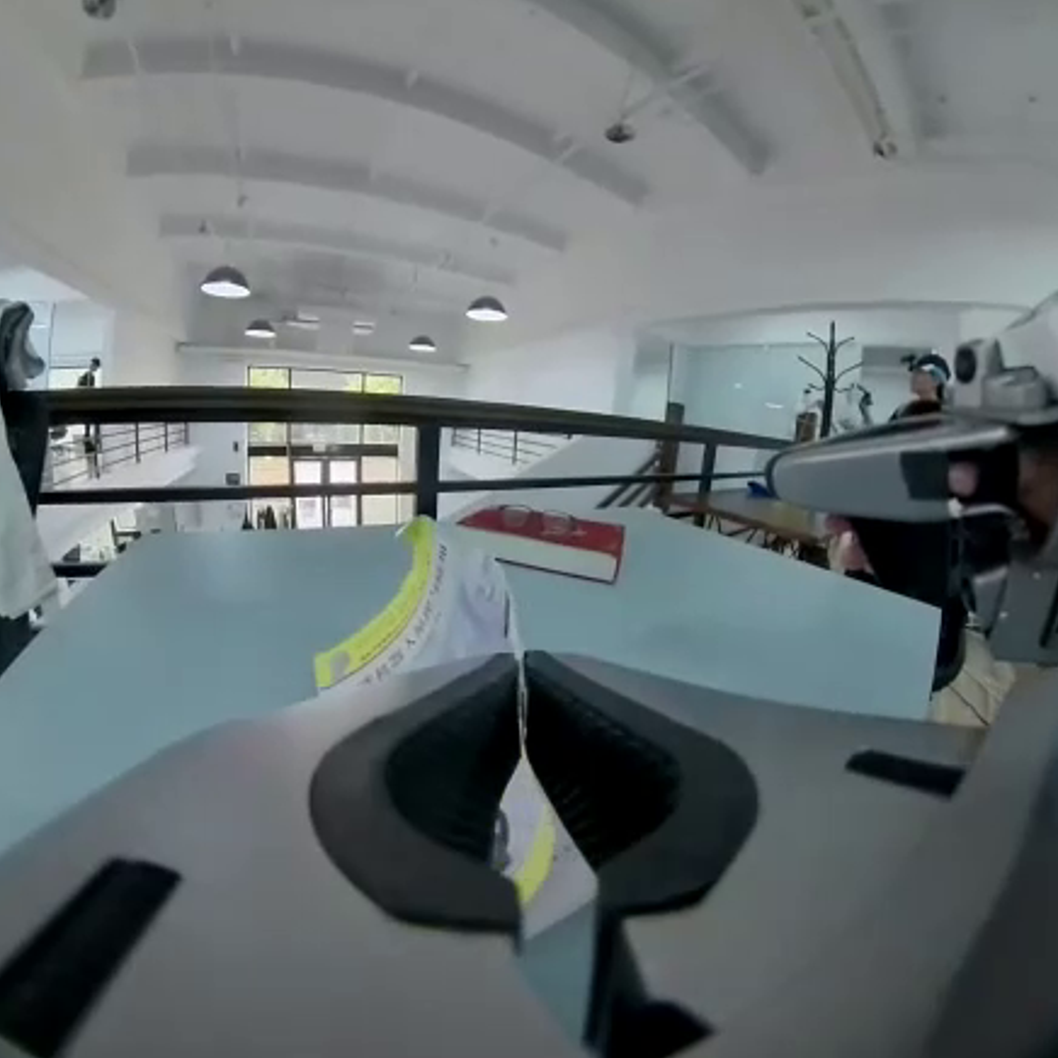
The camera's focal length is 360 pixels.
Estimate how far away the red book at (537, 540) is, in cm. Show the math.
Real size ≈ 25.9 cm
Edges: (465, 528), (621, 554)
Size in pixels = √((621 − 465)² + (554 − 528)²) = 158 px
Depth = focal length × real size / size in pixels = 360 × 25.9 / 158 = 59.0 cm
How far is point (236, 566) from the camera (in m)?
0.458
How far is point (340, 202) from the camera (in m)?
3.524
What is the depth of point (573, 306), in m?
4.949
